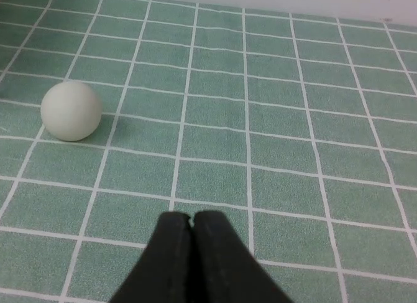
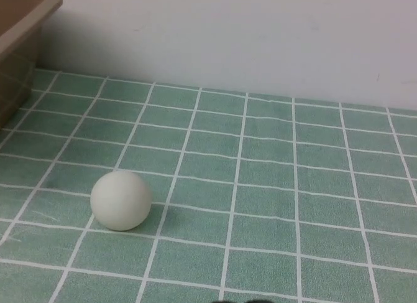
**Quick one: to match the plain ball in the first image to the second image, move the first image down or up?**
down

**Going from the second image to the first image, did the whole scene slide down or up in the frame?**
up

